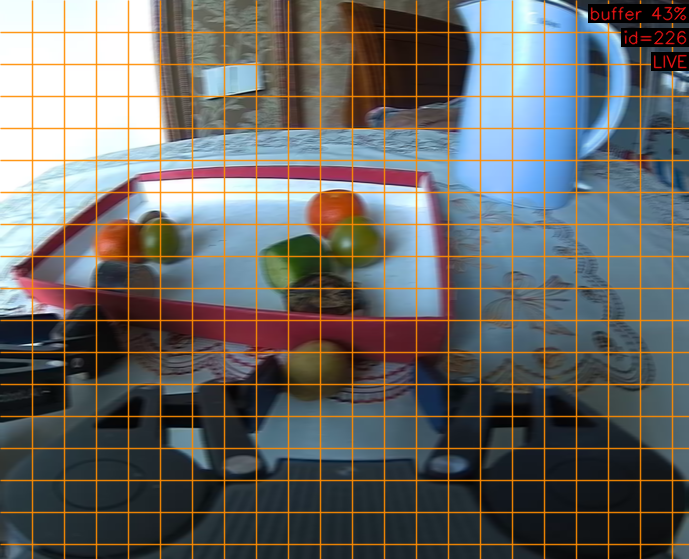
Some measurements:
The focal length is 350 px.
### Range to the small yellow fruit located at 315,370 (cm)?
15cm

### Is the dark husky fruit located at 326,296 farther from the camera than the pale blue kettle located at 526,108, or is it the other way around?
the pale blue kettle

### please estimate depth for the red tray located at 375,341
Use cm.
16cm

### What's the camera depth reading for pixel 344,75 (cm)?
113cm

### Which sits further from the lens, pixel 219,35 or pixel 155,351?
pixel 219,35

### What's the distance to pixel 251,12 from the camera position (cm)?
78cm

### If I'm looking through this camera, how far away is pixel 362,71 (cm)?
104cm

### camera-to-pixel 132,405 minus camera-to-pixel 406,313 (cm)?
-13cm

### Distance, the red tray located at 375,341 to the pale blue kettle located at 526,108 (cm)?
29cm

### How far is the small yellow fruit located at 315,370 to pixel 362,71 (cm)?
117cm

